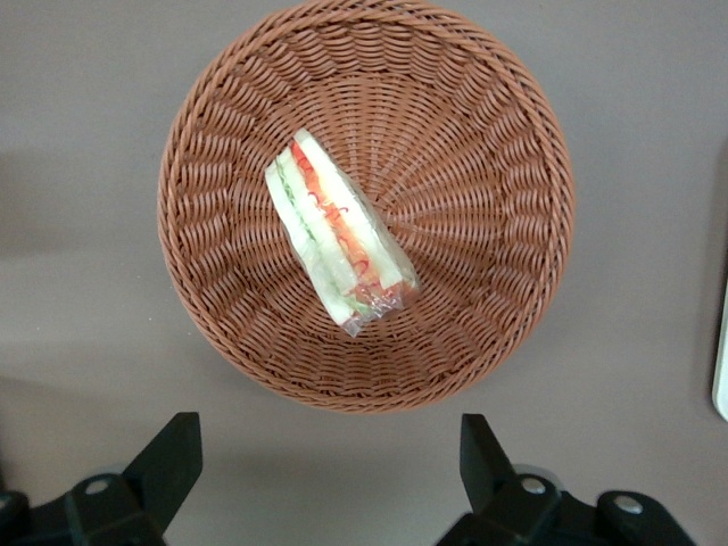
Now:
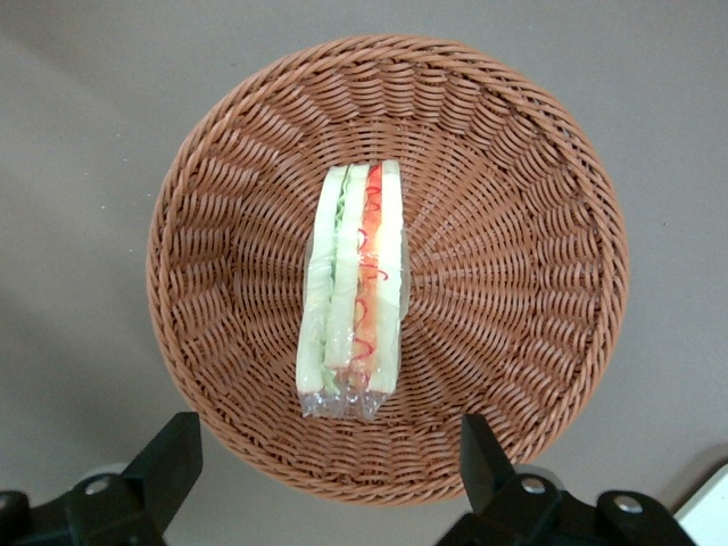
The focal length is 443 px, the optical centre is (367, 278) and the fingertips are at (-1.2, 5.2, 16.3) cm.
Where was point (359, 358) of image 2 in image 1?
[362, 273]
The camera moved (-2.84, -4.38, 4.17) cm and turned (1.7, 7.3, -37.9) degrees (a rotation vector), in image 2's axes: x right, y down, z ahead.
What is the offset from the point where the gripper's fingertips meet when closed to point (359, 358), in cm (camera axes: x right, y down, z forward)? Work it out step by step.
Same point in image 1: (362, 273)
Lens distortion: small
With the camera's turn undone = (362, 273) rotated by (-1.7, -7.3, 37.9) degrees = (309, 265)
Parallax in y = 265 − 358 = -93 px
Pixels from centre = 265 − 278 = -13 px
Depth = (focal length × move down − pixels from centre × move ahead) ÷ parallax = (443 × (-4.38) − (-13) × 4.17) ÷ (-93) = (-1940.34 − (-54.21)) ÷ (-93) = -1886.13 ÷ (-93) = 20.3 cm
Right of the camera = (x − centre x) × depth ÷ focal length = (359 − 367) × 20.3 ÷ 443 = -0.4 cm
Down from the camera = (y − centre y) × depth ÷ focal length = (358 − 278) × 20.3 ÷ 443 = 3.7 cm
Offset = (right, down, depth) − fingertips = (-0.4, 3.7, 20.3) − (-1.2, 5.2, 16.3) = (0.8, -1.5, 4.0) cm
Between the fingers? no
